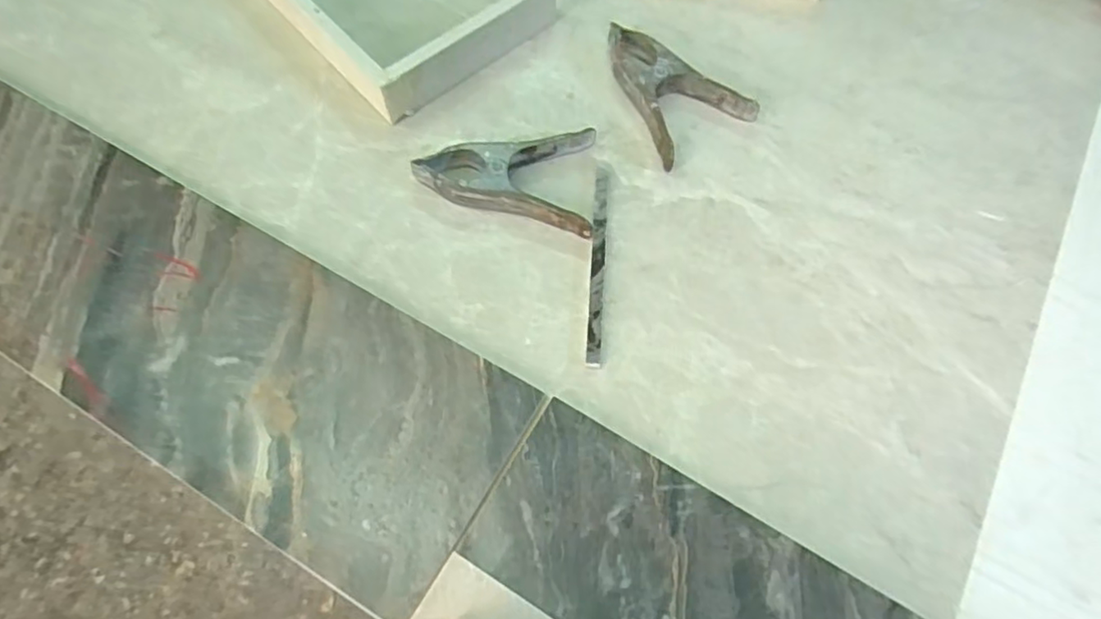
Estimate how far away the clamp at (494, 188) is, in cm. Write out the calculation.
Edge pixels: (411, 162), (591, 236)
Actual size: about 17.4 cm
Size in pixels = sqrt((591 - 411)^2 + (236 - 162)^2) = 195 px
Focal length: about 620 px
Depth = focal length * actual size / size in pixels = 620 * 17.4 / 195 = 55.3 cm
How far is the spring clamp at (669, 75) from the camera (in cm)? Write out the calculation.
Edge pixels: (611, 23), (756, 118)
Actual size: about 16.9 cm
Size in pixels = sqrt((756 - 611)^2 + (118 - 23)^2) = 173 px
Depth = focal length * actual size / size in pixels = 620 * 16.9 / 173 = 60.6 cm
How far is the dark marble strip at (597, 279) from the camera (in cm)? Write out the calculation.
Edge pixels: (602, 167), (593, 367)
Actual size: about 17.1 cm
Size in pixels = sqrt((602 - 593)^2 + (367 - 167)^2) = 200 px
Depth = focal length * actual size / size in pixels = 620 * 17.1 / 200 = 53.0 cm
